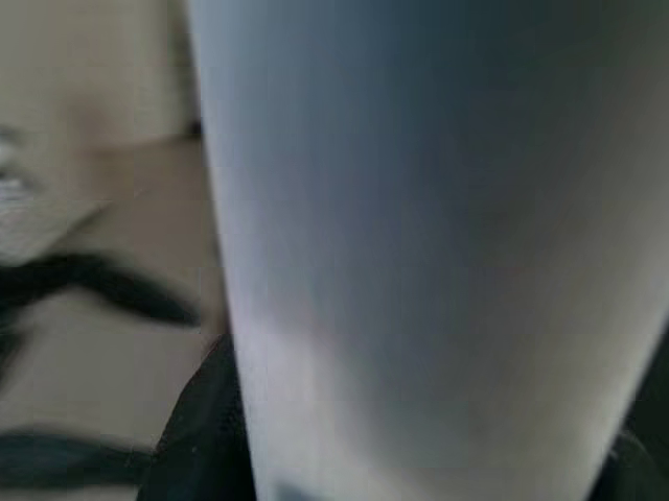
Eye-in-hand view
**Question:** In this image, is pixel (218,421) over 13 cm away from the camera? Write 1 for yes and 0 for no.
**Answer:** 0

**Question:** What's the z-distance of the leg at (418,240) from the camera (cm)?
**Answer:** Approx. 4.6 cm

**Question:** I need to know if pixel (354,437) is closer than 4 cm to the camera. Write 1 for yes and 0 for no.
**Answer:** 0

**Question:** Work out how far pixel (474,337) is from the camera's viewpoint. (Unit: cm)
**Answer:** Approx. 5.0 cm

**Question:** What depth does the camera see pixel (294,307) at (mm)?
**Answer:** Approx. 54 mm

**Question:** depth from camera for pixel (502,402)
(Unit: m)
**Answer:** Approx. 0.055 m

